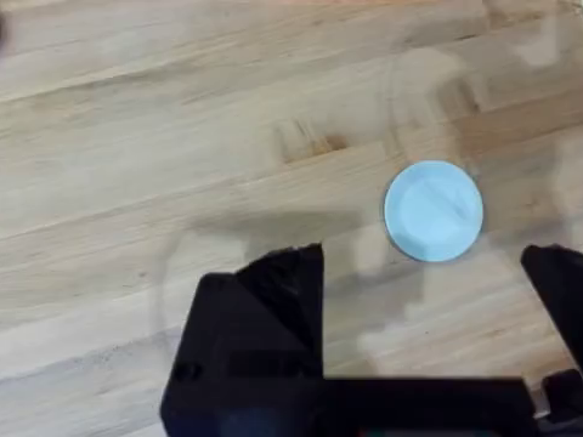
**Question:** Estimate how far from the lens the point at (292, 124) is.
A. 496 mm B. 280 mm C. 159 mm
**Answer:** A

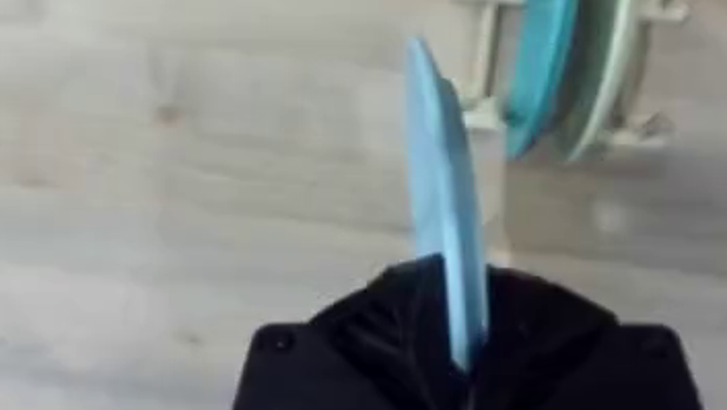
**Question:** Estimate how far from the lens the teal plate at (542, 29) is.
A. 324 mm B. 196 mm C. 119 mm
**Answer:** A

